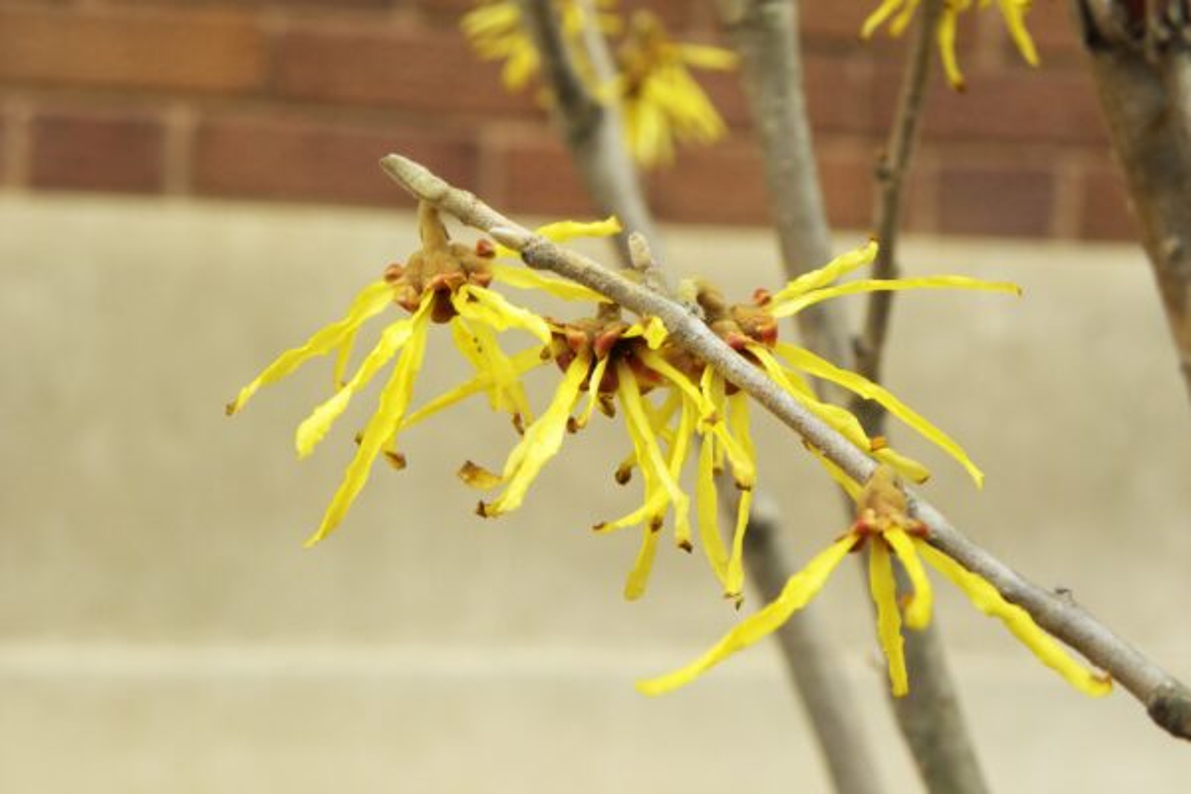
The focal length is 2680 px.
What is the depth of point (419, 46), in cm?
185.7
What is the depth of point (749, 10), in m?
0.873
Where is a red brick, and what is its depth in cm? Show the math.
Position in the image: (318, 159)
Edges: (193, 159), (475, 159)
Apparent size = 475 - 193 = 282 px
Actual size ≈ 19.5 cm
Distance = focal length · actual size / apparent size = 2680 · 19.5 / 282 = 185.3 cm
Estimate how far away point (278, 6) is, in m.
1.841
